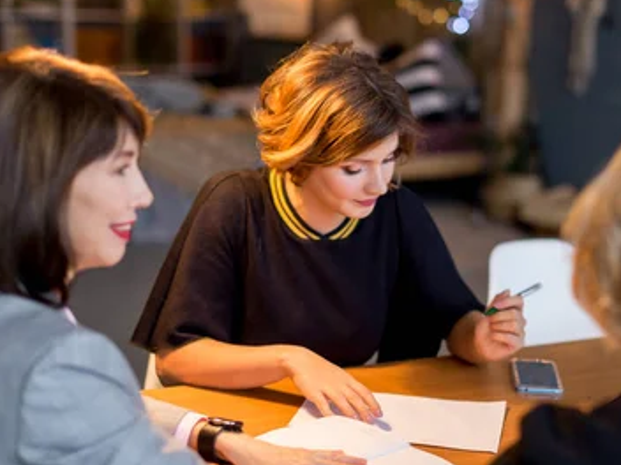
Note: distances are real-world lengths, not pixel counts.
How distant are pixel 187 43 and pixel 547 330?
6.81 metres

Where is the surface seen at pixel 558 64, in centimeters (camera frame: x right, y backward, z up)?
(139, -659, 94)

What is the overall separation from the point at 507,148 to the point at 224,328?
474 cm

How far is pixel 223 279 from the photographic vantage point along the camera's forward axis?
6.88 ft

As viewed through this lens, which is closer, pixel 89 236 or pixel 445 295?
pixel 89 236

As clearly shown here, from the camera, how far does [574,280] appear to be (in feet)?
3.76

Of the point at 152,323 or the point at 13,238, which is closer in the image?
the point at 13,238

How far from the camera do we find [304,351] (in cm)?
188

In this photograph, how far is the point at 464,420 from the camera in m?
1.82

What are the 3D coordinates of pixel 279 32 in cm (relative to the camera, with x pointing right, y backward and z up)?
(-23, -908, 153)

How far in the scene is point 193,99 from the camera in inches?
284

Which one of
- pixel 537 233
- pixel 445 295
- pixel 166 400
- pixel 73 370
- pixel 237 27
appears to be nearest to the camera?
pixel 73 370

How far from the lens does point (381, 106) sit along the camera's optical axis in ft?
6.55

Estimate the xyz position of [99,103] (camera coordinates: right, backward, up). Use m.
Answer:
(-0.22, -1.25, 0.14)

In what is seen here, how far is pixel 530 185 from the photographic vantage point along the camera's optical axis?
255 inches

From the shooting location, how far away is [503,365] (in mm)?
2108

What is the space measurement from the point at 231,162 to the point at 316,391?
4444 millimetres

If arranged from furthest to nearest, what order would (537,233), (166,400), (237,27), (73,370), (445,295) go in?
1. (237,27)
2. (537,233)
3. (445,295)
4. (166,400)
5. (73,370)

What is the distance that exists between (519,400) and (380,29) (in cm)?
624

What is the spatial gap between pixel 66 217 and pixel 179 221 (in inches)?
191

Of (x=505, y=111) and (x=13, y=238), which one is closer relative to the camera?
(x=13, y=238)

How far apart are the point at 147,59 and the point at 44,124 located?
7.89m

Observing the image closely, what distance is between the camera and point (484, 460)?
5.52ft
